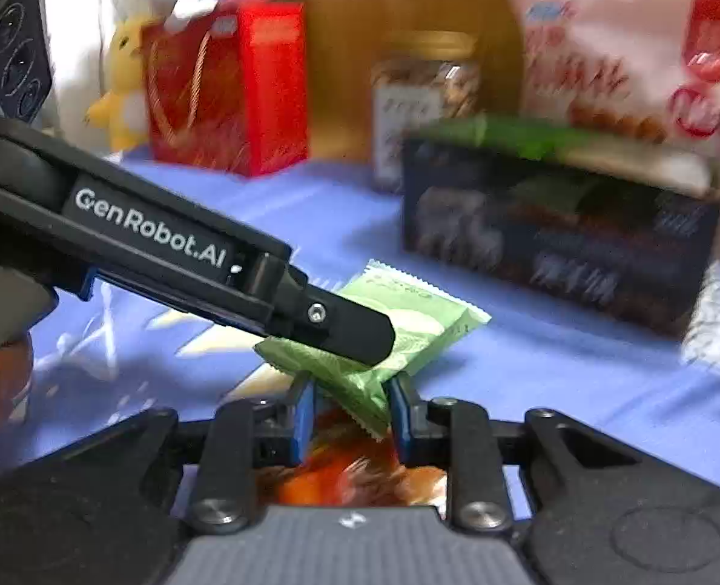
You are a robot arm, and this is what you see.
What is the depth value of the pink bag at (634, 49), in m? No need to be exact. 0.27m.
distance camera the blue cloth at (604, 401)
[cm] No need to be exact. 17cm.
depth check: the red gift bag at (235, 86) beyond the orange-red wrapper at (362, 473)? Yep.
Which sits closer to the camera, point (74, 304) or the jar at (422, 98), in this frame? Point (74, 304).
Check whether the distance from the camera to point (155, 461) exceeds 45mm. Yep.
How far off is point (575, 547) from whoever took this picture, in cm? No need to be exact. 5cm.
